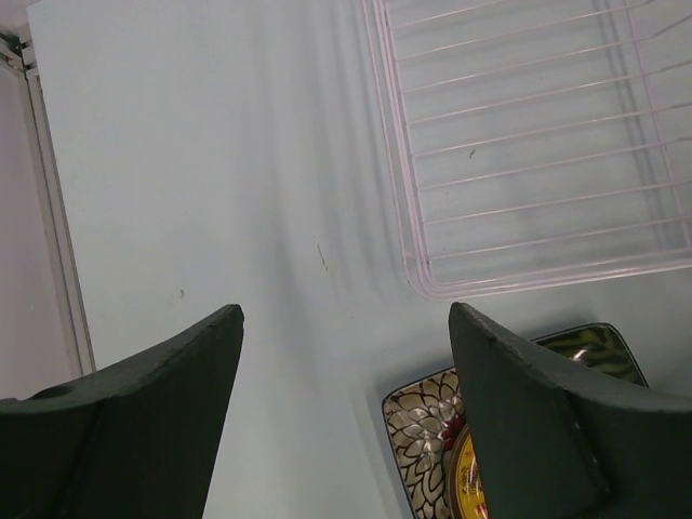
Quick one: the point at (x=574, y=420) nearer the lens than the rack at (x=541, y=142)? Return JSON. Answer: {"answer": true}
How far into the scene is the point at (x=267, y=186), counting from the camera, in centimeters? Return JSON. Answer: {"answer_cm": 39.2}
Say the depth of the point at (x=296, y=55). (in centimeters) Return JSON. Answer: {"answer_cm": 40.4}
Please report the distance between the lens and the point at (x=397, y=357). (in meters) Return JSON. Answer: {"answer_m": 0.351}
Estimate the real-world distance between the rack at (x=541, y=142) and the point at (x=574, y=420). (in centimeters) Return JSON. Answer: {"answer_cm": 33.3}
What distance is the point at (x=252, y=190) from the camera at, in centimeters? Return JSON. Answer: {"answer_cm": 39.4}
